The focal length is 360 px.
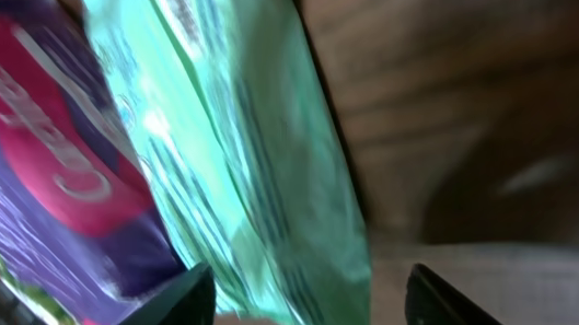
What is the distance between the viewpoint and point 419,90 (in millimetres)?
80

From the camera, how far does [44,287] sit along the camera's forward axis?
15.4 centimetres

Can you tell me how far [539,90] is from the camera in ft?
0.219

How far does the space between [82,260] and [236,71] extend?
82 millimetres

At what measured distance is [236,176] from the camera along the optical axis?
0.089m

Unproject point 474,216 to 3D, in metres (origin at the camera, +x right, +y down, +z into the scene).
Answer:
(0.048, 0.014, 0.089)

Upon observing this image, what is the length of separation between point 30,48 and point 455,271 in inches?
6.15

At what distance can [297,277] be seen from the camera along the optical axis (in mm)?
92

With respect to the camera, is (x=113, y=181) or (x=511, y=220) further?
(x=113, y=181)

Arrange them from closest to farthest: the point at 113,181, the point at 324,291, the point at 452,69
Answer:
1. the point at 452,69
2. the point at 324,291
3. the point at 113,181

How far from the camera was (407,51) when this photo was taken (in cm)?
7.7

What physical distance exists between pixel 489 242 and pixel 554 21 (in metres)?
0.055

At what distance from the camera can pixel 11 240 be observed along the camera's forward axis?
13.5 centimetres

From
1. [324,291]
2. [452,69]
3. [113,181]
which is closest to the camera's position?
[452,69]

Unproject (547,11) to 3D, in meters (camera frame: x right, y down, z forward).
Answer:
(0.046, -0.027, 0.060)

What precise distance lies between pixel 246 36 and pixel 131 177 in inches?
2.80

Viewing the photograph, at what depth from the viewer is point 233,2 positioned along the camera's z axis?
7.3 cm

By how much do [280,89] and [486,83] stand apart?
1.78 inches

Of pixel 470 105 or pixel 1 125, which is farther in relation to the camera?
pixel 1 125

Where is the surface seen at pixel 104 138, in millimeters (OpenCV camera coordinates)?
(-63, -8, 123)

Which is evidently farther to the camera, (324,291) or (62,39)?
(62,39)

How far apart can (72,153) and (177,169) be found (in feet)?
0.136

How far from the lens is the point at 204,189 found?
9.8 centimetres
